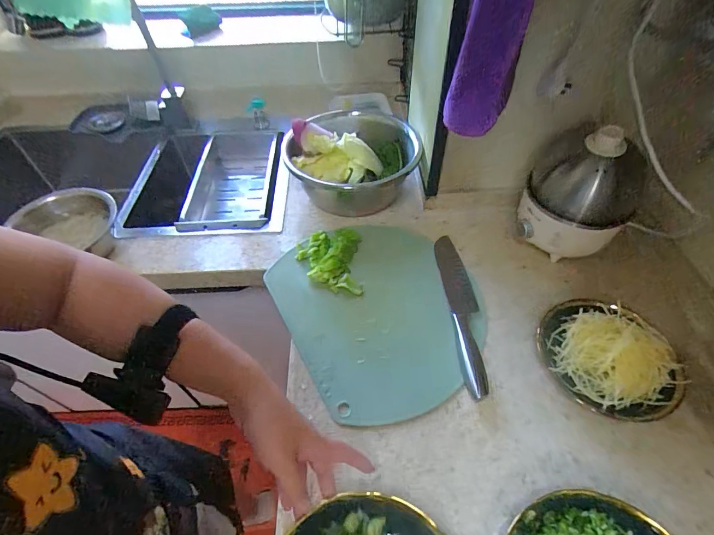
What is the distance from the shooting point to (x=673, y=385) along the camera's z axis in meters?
0.462

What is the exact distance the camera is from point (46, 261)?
0.297m

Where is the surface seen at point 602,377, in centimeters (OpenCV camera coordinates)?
(30.8, 13.8, 47.1)

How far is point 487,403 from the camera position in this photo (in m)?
0.486

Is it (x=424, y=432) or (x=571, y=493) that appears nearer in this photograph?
(x=571, y=493)

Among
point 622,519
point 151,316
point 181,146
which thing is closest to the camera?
point 151,316

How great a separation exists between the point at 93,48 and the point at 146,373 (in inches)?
39.72

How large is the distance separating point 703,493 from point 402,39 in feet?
2.749

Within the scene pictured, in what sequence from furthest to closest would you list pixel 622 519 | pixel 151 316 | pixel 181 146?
pixel 181 146
pixel 622 519
pixel 151 316

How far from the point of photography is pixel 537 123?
22.44 inches

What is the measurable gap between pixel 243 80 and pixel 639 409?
109.3 centimetres

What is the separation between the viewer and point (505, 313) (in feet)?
1.863

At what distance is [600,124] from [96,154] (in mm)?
1133

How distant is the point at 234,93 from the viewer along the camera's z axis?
3.181 feet

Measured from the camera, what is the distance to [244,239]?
690 millimetres

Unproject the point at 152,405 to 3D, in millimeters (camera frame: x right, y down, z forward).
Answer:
(-191, 129, 350)

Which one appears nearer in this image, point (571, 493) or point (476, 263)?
point (571, 493)

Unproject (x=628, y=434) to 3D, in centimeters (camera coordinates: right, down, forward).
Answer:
(32.7, 20.1, 45.1)

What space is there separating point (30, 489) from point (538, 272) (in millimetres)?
641

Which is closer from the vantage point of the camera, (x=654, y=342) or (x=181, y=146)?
(x=654, y=342)

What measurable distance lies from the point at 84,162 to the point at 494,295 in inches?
43.19

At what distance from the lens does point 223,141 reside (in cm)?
93.9

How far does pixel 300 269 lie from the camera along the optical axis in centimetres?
62.1
